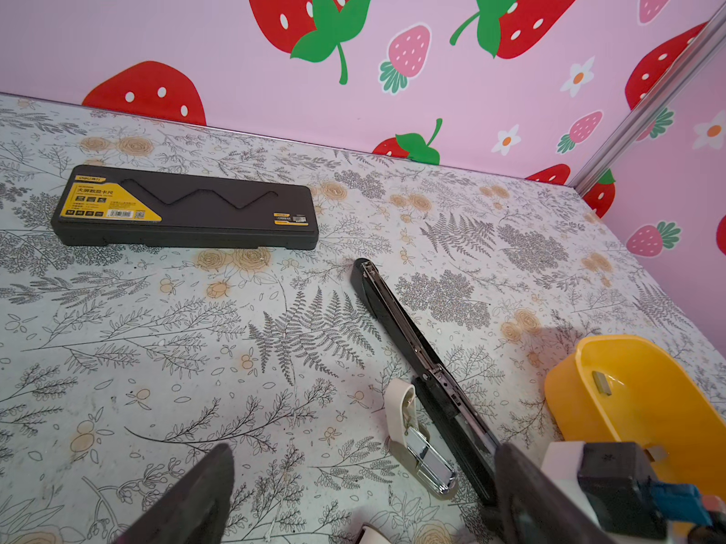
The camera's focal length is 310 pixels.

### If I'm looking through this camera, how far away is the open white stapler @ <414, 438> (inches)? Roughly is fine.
10 in

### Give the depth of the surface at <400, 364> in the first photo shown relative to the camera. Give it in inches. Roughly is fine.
13 in

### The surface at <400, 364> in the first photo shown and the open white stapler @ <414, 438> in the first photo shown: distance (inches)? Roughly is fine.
3 in

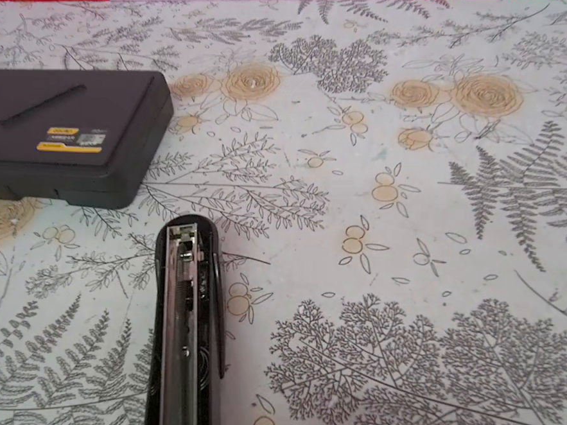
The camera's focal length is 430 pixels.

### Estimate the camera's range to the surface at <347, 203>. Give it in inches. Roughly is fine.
9 in

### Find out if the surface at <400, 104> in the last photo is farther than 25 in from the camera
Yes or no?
no

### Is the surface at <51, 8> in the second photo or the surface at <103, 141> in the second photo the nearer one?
the surface at <103, 141> in the second photo

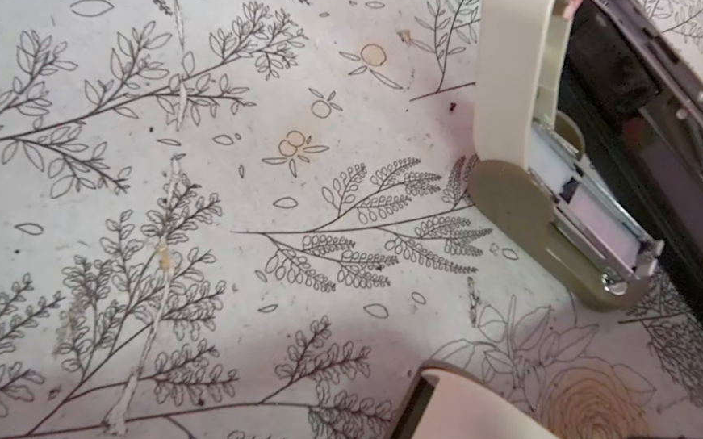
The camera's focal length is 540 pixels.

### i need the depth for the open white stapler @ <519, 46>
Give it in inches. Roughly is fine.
5 in

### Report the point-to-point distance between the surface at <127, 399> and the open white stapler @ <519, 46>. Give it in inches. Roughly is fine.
5 in

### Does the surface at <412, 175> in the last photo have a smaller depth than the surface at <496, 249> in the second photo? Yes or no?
yes

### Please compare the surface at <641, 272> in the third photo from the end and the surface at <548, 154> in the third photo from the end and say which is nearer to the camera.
the surface at <641, 272> in the third photo from the end

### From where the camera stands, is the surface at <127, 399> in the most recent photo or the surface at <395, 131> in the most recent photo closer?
the surface at <127, 399> in the most recent photo

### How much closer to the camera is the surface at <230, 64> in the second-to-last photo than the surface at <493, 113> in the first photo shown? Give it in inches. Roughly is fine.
11 in

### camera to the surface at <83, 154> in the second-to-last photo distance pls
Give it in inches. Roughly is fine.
9 in

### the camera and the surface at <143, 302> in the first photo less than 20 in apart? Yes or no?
yes

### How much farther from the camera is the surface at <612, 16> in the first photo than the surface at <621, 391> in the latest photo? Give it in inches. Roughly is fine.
14 in

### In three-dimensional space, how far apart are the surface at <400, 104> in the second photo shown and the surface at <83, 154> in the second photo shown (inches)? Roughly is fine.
7 in

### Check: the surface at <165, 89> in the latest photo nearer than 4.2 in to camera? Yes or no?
no

